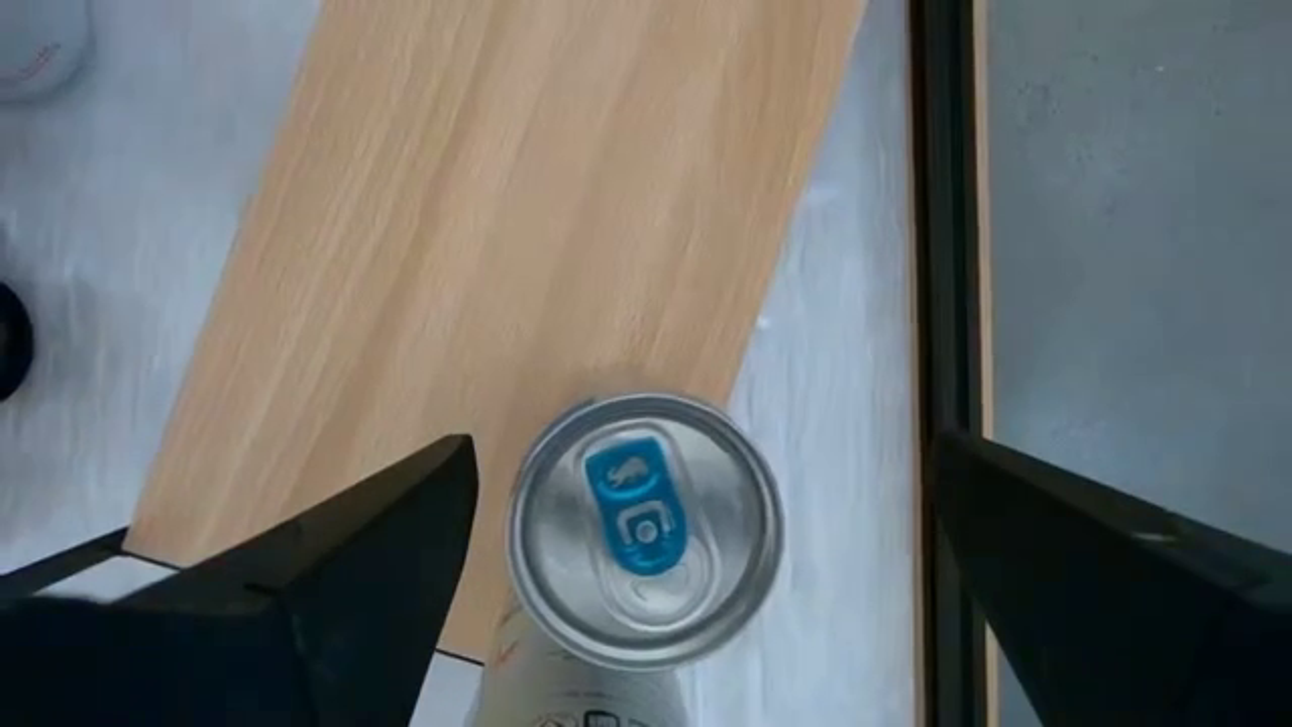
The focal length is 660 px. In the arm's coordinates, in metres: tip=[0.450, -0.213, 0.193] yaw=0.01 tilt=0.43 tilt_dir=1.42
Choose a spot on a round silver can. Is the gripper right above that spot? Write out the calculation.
Round silver can: at (644, 530)
Going straight down, the gripper lands at: (692, 470)
Gap right in the picture ≈ -0.008 m
Gap up in the picture ≈ -0.011 m
Picture right, in the arm's axes = (cos(yaw), sin(yaw)) = (cos(0.01), sin(0.01)) = (1.000, 0.010)
Picture up, in the arm's axes = (-sin(yaw), cos(yaw)) = (-0.010, 1.000)
Move = gap right × picture right + gap up × picture up = -0.008 × (1.000, 0.010) + (-0.011) × (-0.010, 1.000) = (-0.008, -0.011) m
Target = tip + move = (0.450, -0.213) + (-0.008, -0.011) = (0.442, -0.224) m
Length of the move = √((-0.008)² + (-0.011)²) = 0.014 m
Lined up (within 0.02 m)? 0.014 < 0.02, so yes
